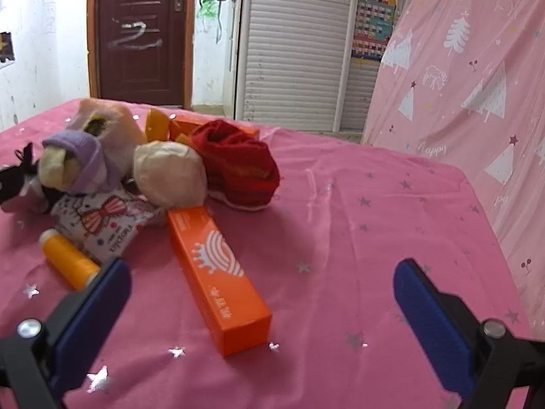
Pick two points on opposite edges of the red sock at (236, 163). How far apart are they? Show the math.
Physical span: about 7.0 cm
Edges: (215, 119), (258, 209)
Span in pixels = sqrt((258 - 215)^2 + (209 - 119)^2) = 100 px
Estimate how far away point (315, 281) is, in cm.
17.6
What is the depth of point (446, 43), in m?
1.130
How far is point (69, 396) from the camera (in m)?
0.092
